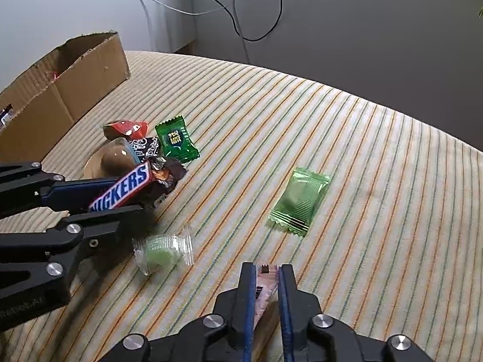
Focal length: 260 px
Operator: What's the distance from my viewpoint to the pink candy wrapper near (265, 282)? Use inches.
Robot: 5.2 in
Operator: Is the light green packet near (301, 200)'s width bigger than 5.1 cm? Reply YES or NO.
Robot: NO
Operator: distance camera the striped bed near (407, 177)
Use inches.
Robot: 6.7 in
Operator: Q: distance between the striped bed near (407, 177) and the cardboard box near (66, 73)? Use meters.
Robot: 0.322 m
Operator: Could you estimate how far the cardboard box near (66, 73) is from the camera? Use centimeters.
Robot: 17.1 cm
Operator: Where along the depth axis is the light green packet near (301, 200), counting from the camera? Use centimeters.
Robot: 15.8 cm
